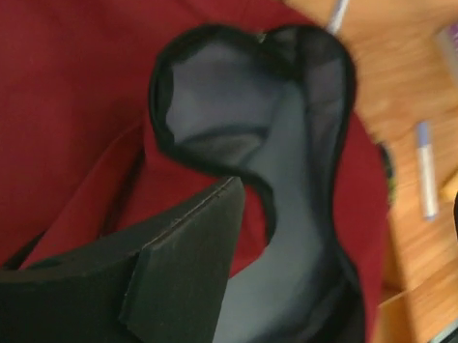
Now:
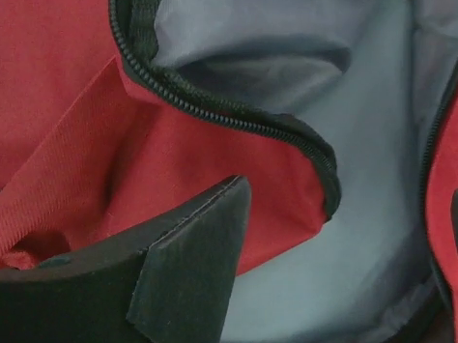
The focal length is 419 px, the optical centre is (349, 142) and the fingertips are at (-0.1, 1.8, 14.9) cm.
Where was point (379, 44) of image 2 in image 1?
[285, 122]
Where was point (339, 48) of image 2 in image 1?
[262, 127]
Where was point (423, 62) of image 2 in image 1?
[316, 131]
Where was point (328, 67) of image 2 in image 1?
[251, 141]
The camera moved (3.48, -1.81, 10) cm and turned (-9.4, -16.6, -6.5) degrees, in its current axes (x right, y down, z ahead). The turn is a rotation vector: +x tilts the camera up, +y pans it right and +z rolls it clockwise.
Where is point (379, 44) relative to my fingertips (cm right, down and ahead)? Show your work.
In image 1: (285, 122)
Lens distortion: small
Without the rotation = (285, 122) rotated by (9.4, 16.6, 6.5) degrees = (414, 51)
Disparity in x = 414 - 379 = 35 px
Pixels from centre = 414 - 349 = 65 px
Depth = (focal length * move right - pixels from centre * move ahead) / disparity = (419 * 3.48 - 65 * 10) / 35 = (1458.12 - 650) / 35 = 808.12 / 35 = 23.1 cm
Right of the camera = (x - centre x) * depth / focal length = (379 - 349) * 23.1 / 419 = 1.7 cm
Down from the camera = (y - centre y) * depth / focal length = (44 - 142) * 23.1 / 419 = -5.4 cm
From the fingertips = (right, down, depth) - fingertips = (1.7, -5.4, 23.1) - (-0.1, 1.8, 14.9) = (1.8, -7.2, 8.2) cm
Between the fingers? no
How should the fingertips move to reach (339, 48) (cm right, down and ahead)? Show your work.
In image 1: (262, 127)
Lens distortion: small
Without the rotation = (262, 127) rotated by (9.4, 16.6, 6.5) degrees = (390, 55)
Disparity in x = 390 - 339 = 51 px
Pixels from centre = 390 - 349 = 41 px
Depth = (focal length * move right - pixels from centre * move ahead) / disparity = (419 * 3.48 - 41 * 10) / 51 = (1458.12 - 410) / 51 = 1048.12 / 51 = 20.6 cm
Right of the camera = (x - centre x) * depth / focal length = (339 - 349) * 20.6 / 419 = -0.5 cm
Down from the camera = (y - centre y) * depth / focal length = (48 - 142) * 20.6 / 419 = -4.6 cm
From the fingertips = (right, down, depth) - fingertips = (-0.5, -4.6, 20.6) - (-0.1, 1.8, 14.9) = (-0.4, -6.4, 5.7) cm
Between the fingers? no
